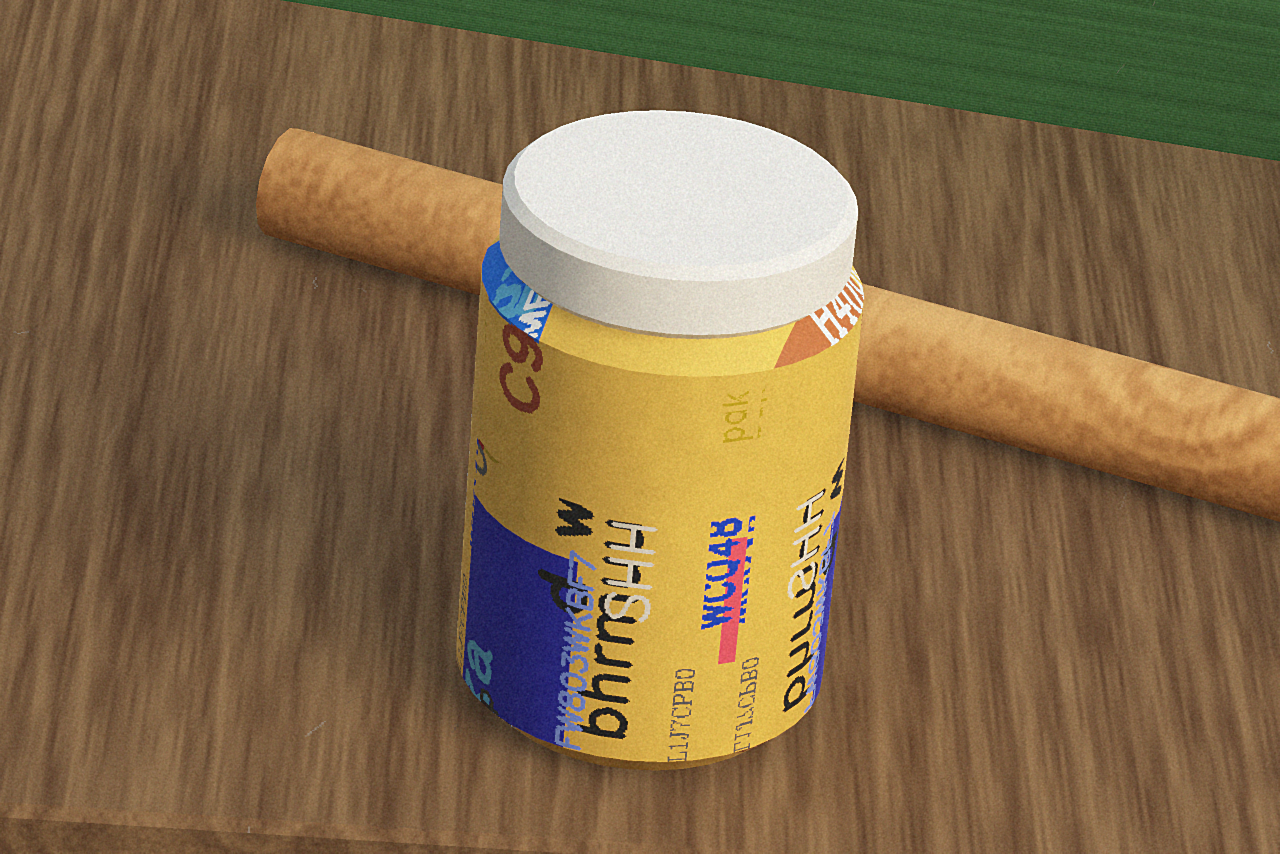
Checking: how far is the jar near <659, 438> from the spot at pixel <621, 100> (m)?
0.301 metres or so.
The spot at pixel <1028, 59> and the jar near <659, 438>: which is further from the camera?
It's the spot at pixel <1028, 59>.
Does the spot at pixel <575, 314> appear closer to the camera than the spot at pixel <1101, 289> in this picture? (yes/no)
Yes
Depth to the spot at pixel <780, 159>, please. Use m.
Around 0.952 metres.
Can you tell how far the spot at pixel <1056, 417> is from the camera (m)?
The spot at pixel <1056, 417> sits about 1.066 metres away.
